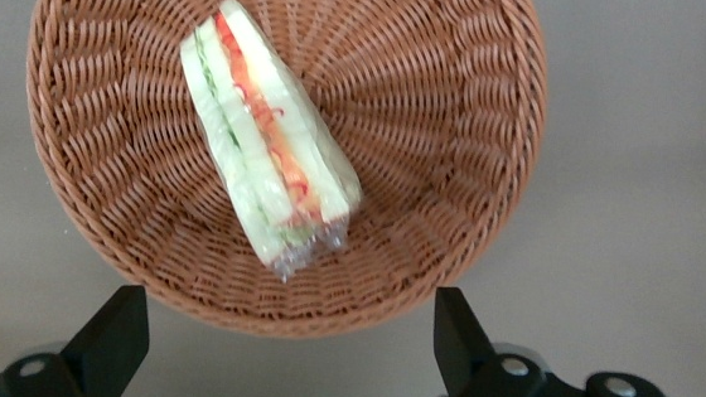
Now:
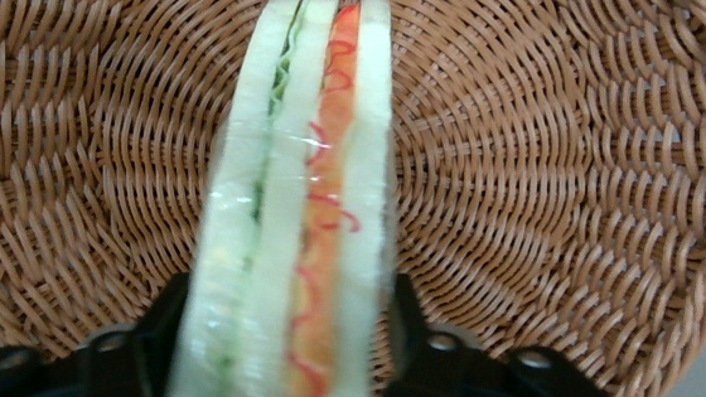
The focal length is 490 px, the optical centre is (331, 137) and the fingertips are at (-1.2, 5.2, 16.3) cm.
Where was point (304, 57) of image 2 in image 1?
[212, 58]
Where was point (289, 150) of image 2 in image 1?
[232, 105]
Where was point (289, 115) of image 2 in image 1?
[222, 89]
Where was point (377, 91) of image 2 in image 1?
[256, 48]
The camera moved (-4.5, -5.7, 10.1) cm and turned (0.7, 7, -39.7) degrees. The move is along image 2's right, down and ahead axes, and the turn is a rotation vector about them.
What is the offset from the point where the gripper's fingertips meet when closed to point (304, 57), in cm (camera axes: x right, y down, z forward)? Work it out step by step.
In image 1: (212, 58)
Lens distortion: small
Corrected for the turn = (212, 58) rotated by (-0.7, -7, 39.7) degrees = (231, -18)
Parallax in y = -18 - 57 = -75 px
Pixels from centre = -18 - 137 = -155 px
Depth = (focal length * move down - pixels from centre * move ahead) / parallax = (490 * (-5.7) - (-155) * 10.1) / (-75) = (-2793 - (-1565.5)) / (-75) = -1227.5 / (-75) = 16.4 cm
Right of the camera = (x - centre x) * depth / focal length = (304 - 331) * 16.4 / 490 = -0.9 cm
Down from the camera = (y - centre y) * depth / focal length = (57 - 137) * 16.4 / 490 = -2.7 cm
From the fingertips = (right, down, depth) - fingertips = (-0.9, -2.7, 16.4) - (-1.2, 5.2, 16.3) = (0.3, -7.9, 0.1) cm
Would the fingertips close on that exact spot? no
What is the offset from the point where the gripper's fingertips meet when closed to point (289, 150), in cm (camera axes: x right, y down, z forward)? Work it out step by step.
In image 1: (232, 105)
Lens distortion: small
Corrected for the turn = (232, 105) rotated by (-0.7, -7, 39.7) degrees = (216, 32)
Parallax in y = 32 - 150 = -118 px
Pixels from centre = 32 - 137 = -105 px
Depth = (focal length * move down - pixels from centre * move ahead) / parallax = (490 * (-5.7) - (-105) * 10.1) / (-118) = (-2793 - (-1060.5)) / (-118) = -1732.5 / (-118) = 14.7 cm
Right of the camera = (x - centre x) * depth / focal length = (289 - 331) * 14.7 / 490 = -1.3 cm
Down from the camera = (y - centre y) * depth / focal length = (150 - 137) * 14.7 / 490 = 0.4 cm
From the fingertips = (right, down, depth) - fingertips = (-1.3, 0.4, 14.7) - (-1.2, 5.2, 16.3) = (-0.1, -4.8, -1.6) cm
Would the fingertips close on that exact spot? no
